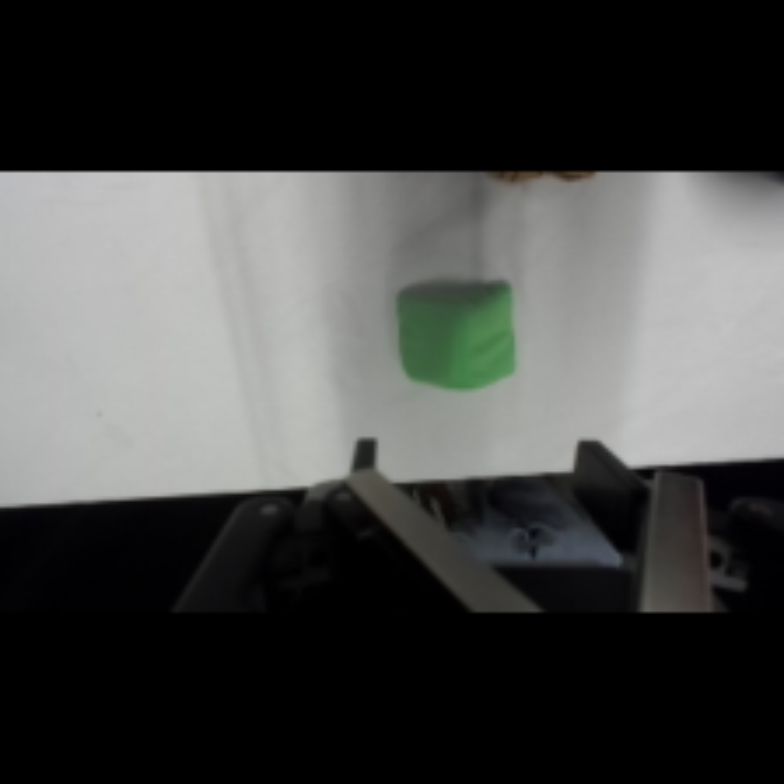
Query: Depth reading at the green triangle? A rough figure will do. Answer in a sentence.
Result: The green triangle has a depth from the camera of 34 cm.
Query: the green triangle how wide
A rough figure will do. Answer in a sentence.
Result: The span of the green triangle from edge to edge is 10 cm.
